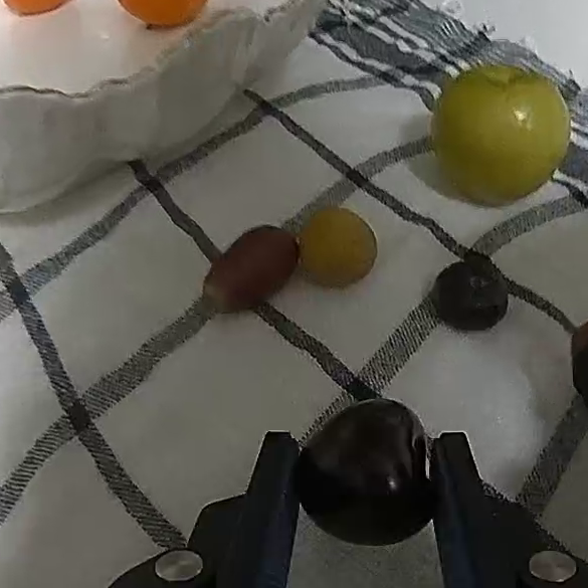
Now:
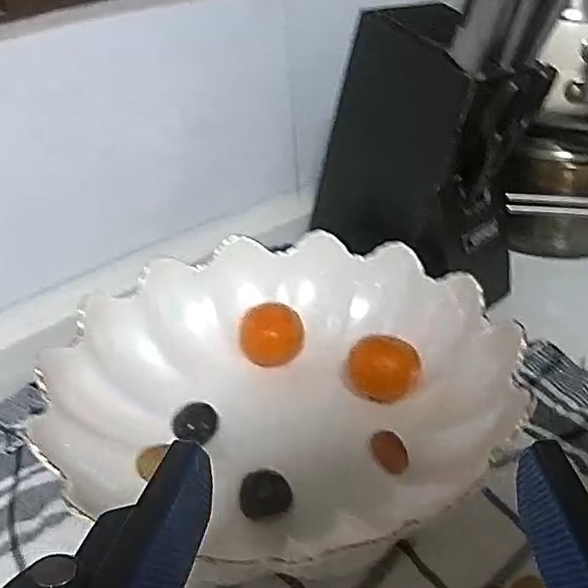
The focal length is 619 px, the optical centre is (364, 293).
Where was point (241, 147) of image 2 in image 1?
out of view
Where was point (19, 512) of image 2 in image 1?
out of view
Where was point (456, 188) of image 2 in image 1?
out of view
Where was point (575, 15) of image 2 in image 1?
out of view
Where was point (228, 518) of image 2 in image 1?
out of view
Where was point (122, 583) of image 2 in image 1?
on the gripper
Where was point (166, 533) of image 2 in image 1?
on the gripper
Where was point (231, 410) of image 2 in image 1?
out of view
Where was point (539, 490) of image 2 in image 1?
on the gripper
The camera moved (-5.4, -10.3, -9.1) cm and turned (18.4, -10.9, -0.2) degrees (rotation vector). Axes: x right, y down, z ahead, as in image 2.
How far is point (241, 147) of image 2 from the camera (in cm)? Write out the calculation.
Match in image 1: out of view, so can't triangulate
Depth by eye ≈ 50.0 cm
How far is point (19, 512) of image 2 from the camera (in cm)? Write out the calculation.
Match in image 1: out of view, so can't triangulate
Depth by eye ≈ 31.5 cm
